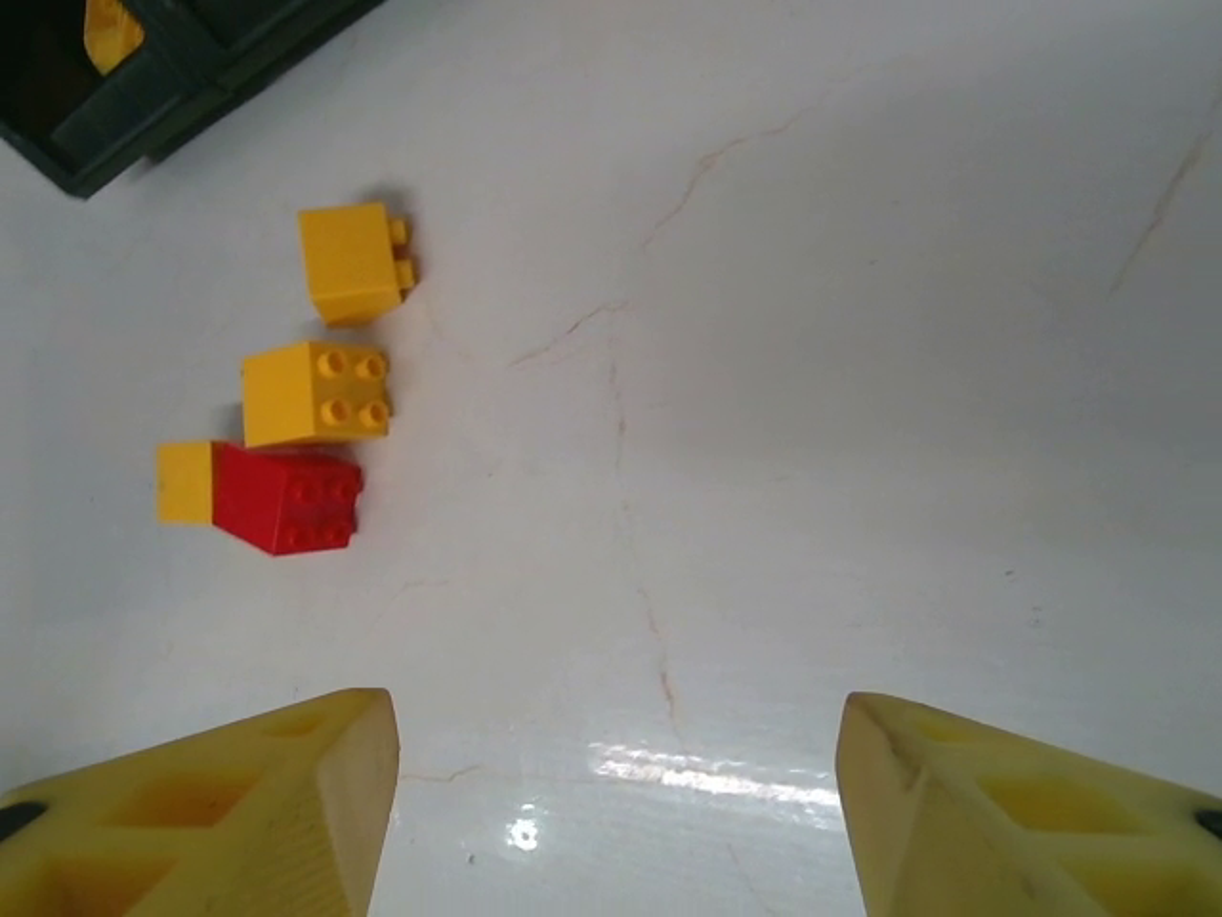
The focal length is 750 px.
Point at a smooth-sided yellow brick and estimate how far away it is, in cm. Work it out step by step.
Location: (184, 463)
Edges: (186, 442), (186, 522)
Span in the image = 522 - 442 = 80 px
Actual span ≈ 3.0 cm
Distance from the camera = focal length · actual span / span in the image = 750 · 3.0 / 80 = 28.1 cm
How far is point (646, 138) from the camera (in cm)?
21.3
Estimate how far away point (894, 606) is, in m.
0.18
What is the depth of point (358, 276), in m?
0.25
